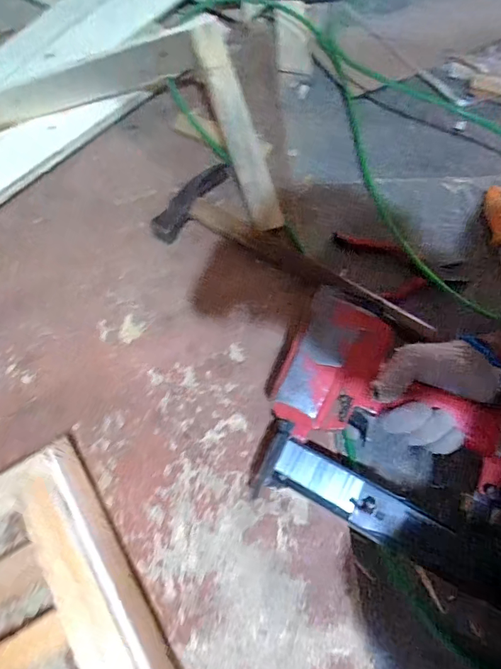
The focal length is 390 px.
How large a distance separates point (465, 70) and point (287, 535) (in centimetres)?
79.8

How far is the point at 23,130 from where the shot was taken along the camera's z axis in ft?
1.87

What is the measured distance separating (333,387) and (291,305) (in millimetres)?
149

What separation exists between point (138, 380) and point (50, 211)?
29.8cm

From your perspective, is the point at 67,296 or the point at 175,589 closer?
the point at 175,589

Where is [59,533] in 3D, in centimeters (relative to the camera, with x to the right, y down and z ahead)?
(-17.7, 18.4, 35.8)

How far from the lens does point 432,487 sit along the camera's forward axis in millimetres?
446

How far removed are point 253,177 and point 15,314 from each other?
0.36 metres

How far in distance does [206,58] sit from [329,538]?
0.61 m

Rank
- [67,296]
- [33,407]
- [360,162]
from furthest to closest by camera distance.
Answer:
[360,162], [67,296], [33,407]

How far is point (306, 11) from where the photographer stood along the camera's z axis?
78.2 centimetres

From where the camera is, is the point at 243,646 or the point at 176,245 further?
the point at 176,245

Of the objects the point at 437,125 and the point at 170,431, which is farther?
the point at 437,125

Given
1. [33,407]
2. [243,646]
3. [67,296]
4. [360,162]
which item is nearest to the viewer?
[243,646]

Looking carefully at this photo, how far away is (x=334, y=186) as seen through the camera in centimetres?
58.6

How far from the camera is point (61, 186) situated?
58.0 centimetres

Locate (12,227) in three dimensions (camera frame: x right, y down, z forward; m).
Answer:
(-0.344, -0.154, 0.558)

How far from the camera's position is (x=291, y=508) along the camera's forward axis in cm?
42.2

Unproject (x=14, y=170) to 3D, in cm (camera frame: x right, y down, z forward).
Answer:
(-36.1, -25.1, 59.1)

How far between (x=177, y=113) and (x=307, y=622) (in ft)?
2.29

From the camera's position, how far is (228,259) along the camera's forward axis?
520mm

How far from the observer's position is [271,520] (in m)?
0.42

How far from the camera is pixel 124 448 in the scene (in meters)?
0.44
